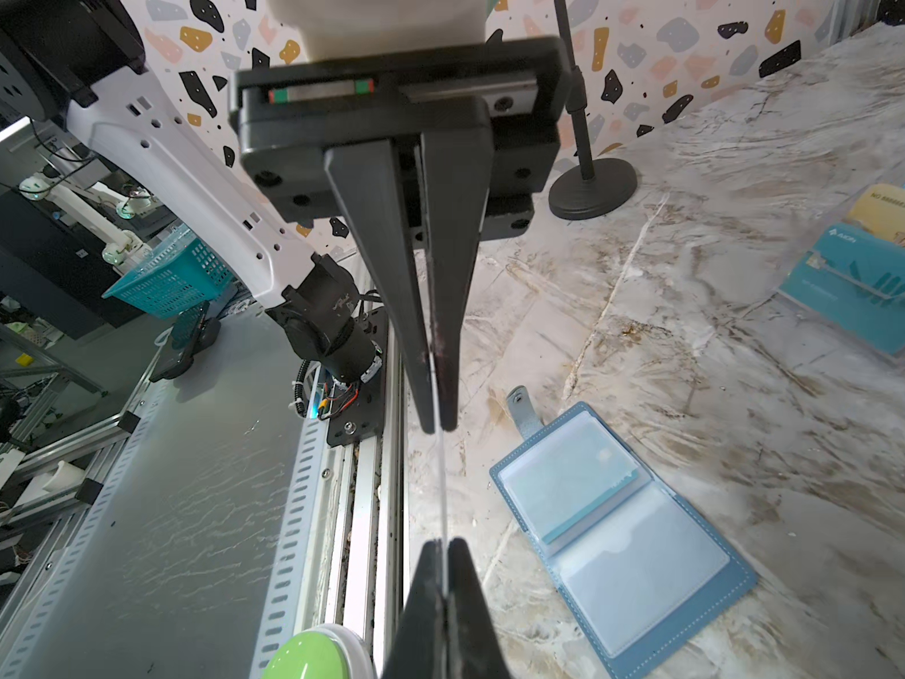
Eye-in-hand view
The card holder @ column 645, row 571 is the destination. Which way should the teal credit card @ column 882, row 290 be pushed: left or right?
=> Left.
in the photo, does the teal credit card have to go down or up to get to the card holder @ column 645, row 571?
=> Down.
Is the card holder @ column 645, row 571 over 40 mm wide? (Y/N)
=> Y.
